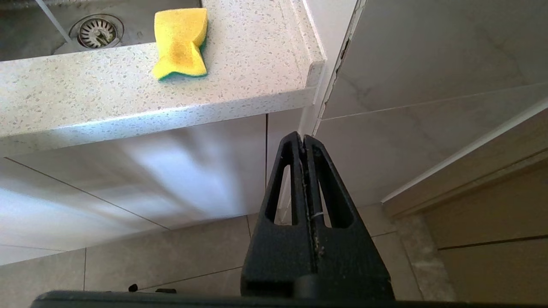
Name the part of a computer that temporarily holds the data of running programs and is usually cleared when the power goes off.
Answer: RAM
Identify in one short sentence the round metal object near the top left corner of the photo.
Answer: It is a drain strainer in the bottom of a sink.
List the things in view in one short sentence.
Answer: In view are a black gripper, a yellow and green sponge, a speckled countertop, a sink with a drain, pale cabinet fronts, and a tiled floor.
Determine whether the surface at (489, 196) or the surface at (133, 173) is closer to the camera. Reply in plain English.
Answer: When the surface at (489, 196) and the surface at (133, 173) are compared by distance to the camera, the closer is the surface at (133, 173).
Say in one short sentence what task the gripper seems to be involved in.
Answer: The gripper seems to be doing a kitchen chore near the sink, perhaps picking up or putting down a sponge.
